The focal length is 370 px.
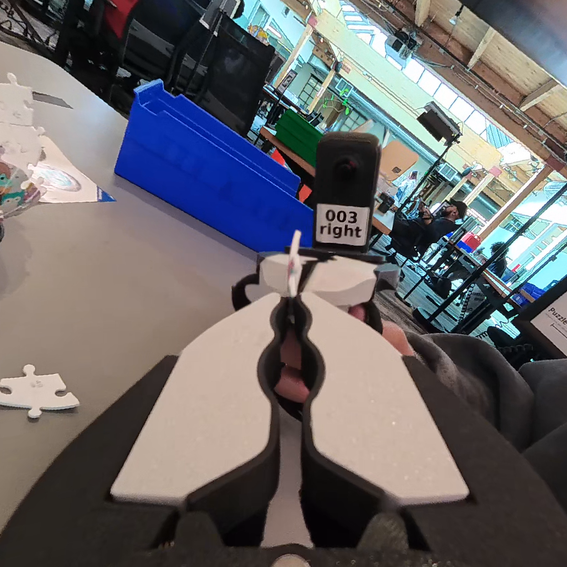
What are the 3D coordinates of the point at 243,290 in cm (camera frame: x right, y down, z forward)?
(-2.6, 0.8, 24.6)

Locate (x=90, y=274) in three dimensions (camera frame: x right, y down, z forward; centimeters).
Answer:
(-15.8, -0.3, 31.0)

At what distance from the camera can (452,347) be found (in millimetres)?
394

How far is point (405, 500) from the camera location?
2.27 inches

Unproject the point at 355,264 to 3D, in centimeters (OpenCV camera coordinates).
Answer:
(4.4, -0.9, 22.2)

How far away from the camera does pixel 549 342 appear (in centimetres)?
61.7

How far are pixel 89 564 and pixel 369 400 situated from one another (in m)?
0.058

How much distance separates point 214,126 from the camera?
0.670m

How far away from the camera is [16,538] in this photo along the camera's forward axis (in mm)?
54

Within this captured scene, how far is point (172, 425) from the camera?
74mm

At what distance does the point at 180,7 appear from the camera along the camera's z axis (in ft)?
8.861

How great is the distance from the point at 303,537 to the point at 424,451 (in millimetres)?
202

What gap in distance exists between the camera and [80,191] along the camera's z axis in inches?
16.32

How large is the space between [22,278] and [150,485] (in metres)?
0.262

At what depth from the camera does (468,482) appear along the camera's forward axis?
0.197ft
